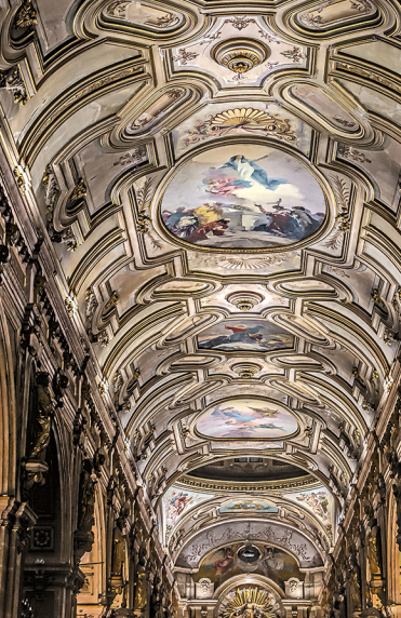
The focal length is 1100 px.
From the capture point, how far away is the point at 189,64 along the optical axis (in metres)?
18.6

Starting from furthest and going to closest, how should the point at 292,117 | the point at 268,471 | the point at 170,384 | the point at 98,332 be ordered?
the point at 268,471 → the point at 170,384 → the point at 98,332 → the point at 292,117

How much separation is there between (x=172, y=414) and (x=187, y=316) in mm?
8210

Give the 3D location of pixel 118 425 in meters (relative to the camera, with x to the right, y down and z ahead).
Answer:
(-2.19, 3.09, 29.95)

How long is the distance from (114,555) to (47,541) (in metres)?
7.70

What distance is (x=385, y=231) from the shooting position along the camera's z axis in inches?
882

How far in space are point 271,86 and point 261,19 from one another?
1937mm

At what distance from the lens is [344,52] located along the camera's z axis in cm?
1775

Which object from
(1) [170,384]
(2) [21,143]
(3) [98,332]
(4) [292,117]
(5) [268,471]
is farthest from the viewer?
(5) [268,471]

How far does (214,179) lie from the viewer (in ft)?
74.8

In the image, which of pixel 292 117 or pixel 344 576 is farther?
pixel 344 576

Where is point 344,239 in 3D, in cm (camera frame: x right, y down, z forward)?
(316, -153, 2406)

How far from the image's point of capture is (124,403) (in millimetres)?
30618

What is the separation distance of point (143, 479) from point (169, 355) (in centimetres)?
817

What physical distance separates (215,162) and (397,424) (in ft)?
25.3

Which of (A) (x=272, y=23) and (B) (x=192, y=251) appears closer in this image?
(A) (x=272, y=23)

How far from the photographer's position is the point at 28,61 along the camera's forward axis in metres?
16.0

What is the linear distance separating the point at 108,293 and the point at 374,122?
8710 millimetres

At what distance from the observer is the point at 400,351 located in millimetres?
24192

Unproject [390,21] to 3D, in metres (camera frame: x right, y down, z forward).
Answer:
(2.90, -4.39, 16.42)

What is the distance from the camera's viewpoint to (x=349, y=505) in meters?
37.6

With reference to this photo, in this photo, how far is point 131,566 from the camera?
111ft

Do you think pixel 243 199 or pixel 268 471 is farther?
pixel 268 471
